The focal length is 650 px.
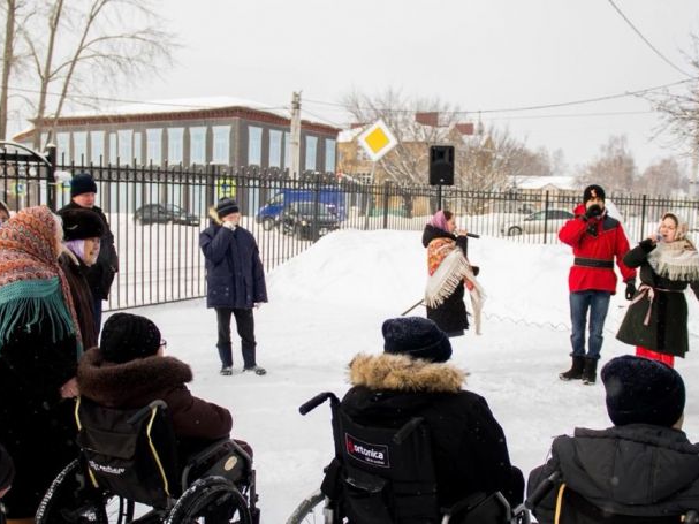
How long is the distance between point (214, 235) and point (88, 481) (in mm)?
3724

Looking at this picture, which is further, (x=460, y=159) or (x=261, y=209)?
(x=460, y=159)

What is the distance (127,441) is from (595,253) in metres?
5.03

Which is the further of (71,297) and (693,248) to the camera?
(693,248)

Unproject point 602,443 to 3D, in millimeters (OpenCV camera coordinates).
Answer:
(762, 548, 1984)

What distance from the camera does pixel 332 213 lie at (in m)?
13.2

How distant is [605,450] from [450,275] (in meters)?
4.32

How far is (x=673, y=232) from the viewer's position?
18.3 feet

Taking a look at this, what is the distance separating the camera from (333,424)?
2.66m

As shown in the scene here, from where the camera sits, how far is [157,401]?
2.48 metres

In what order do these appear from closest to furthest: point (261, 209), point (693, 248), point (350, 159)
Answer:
point (693, 248) → point (261, 209) → point (350, 159)

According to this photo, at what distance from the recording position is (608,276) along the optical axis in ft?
20.7

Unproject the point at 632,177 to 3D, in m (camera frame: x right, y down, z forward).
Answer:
(33.33, -9.91, 77.70)

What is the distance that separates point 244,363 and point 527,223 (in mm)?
18290

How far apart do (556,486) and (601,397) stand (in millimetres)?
4247

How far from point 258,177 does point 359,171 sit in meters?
37.1

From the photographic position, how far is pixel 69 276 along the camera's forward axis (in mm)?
3289

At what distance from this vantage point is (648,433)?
1959 millimetres

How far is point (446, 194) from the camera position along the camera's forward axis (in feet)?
43.7

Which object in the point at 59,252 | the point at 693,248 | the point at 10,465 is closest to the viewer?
the point at 10,465

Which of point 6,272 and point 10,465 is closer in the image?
point 10,465

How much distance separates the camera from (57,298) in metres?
2.78

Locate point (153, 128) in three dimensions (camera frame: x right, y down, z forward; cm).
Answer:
(-1301, -888, 4283)
